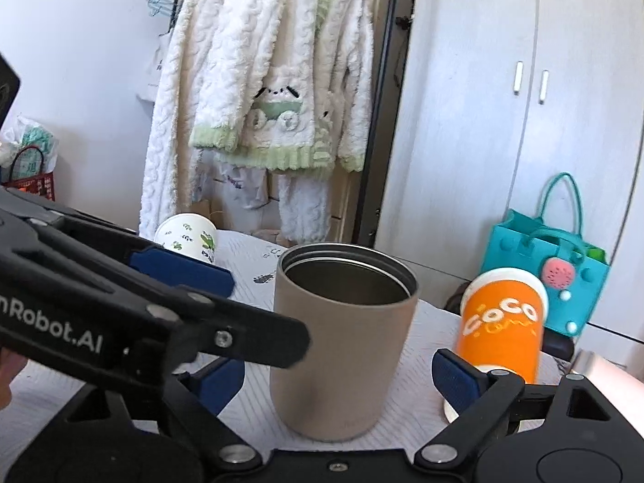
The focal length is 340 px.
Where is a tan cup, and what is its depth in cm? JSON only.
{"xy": [336, 377], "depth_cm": 16.1}
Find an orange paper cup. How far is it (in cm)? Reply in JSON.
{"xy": [505, 302], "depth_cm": 24.3}
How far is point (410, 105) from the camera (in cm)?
84.7
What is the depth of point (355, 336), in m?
0.150
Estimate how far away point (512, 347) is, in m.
0.205
